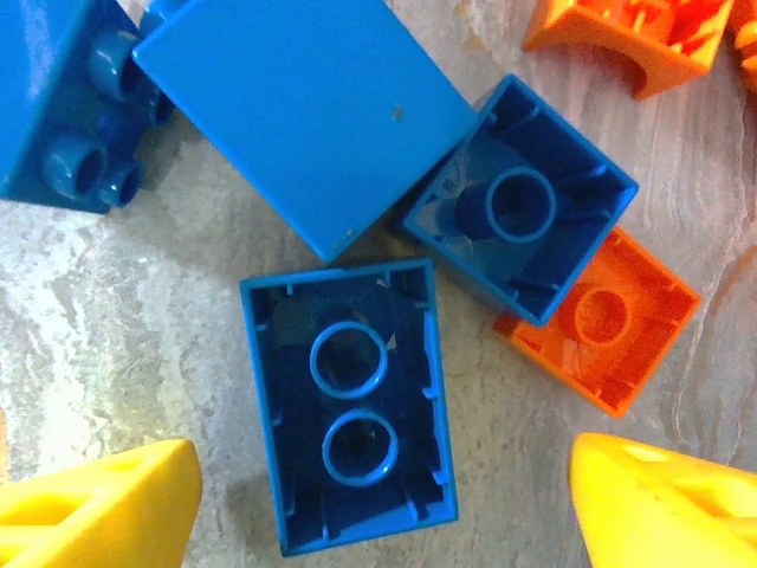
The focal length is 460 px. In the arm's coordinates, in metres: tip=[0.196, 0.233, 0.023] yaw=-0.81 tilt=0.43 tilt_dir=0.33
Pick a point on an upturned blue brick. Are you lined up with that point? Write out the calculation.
Upturned blue brick: at (351, 404)
Where the gripper would land: (385, 459)
Error right in the picture ≈ -0.007 m
Error up in the picture ≈ 0.014 m
Picture right, in the arm's axes = (cos(yaw), sin(yaw)) = (cos(-0.81), sin(-0.81)) = (0.689, -0.724)
Picture up, in the arm's axes = (-sin(yaw), cos(yaw)) = (0.724, 0.689)
Move = error right × picture right + error up × picture up = -0.007 × (0.689, -0.724) + 0.014 × (0.724, 0.689) = (0.005, 0.015) m
Goal = tip + move = (0.196, 0.233) + (0.005, 0.015) = (0.201, 0.248) m
Length of the move = √(0.005² + 0.015²) = 0.016 m
Lined up (within 0.02 m)? 0.016 < 0.02, so yes
